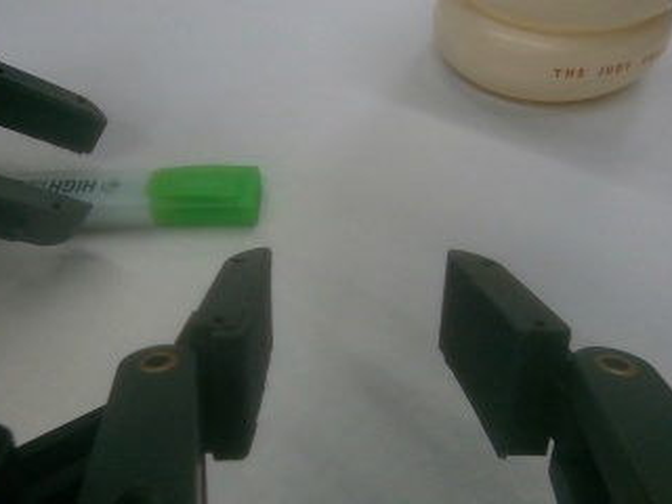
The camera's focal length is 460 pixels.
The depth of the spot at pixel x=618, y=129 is 201 millimetres.
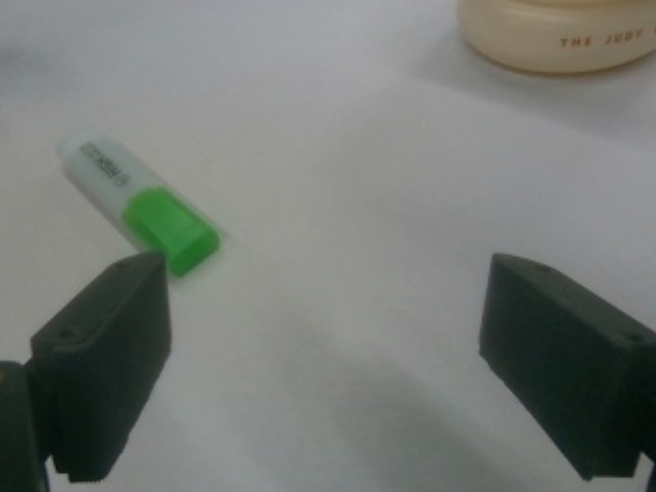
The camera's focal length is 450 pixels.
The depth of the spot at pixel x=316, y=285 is 167 millimetres.
